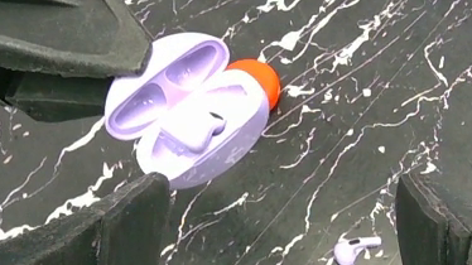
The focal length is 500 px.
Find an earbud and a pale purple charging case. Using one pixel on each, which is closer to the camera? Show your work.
Earbud: at (348, 247), depth ≈ 32.3 cm
Pale purple charging case: at (197, 115), depth ≈ 16.5 cm
Depths: 16.5 < 32.3
Closer to the camera: pale purple charging case
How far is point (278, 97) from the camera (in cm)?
39.0
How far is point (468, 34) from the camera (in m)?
0.401
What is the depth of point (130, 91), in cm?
15.8
